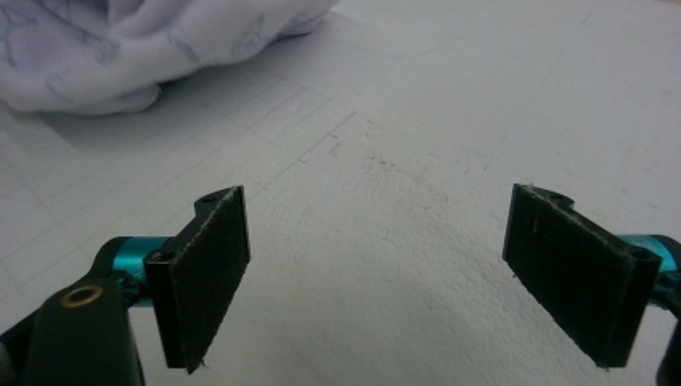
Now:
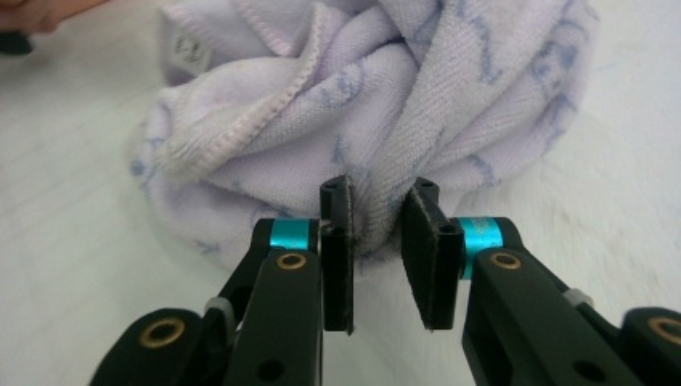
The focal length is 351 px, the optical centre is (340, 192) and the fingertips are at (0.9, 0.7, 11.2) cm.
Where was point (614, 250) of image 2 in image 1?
[418, 181]
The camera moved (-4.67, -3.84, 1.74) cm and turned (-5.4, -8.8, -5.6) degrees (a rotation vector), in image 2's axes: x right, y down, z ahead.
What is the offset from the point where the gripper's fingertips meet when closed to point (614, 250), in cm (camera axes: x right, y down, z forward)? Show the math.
Match in image 1: (418, 181)
Lens distortion: small
Without the rotation = (418, 181) rotated by (5.4, 8.8, 5.6) degrees = (480, 157)
Shift in x = 480 - 614 = -134 px
Pixels from centre = 480 - 340 = 140 px
Depth = (focal length * move right - pixels from centre * move ahead) / shift = (351 * (-4.67) - 140 * 1.74) / (-134) = (-1639.17 - 243.6) / (-134) = -1882.77 / (-134) = 14.1 cm
Right of the camera: about 11.2 cm
Down from the camera: about 2.3 cm
From the fingertips = (right, down, depth) - fingertips = (11.2, 2.3, 14.1) - (0.9, 0.7, 11.2) = (10.3, 1.6, 2.9) cm
Between the fingers? no
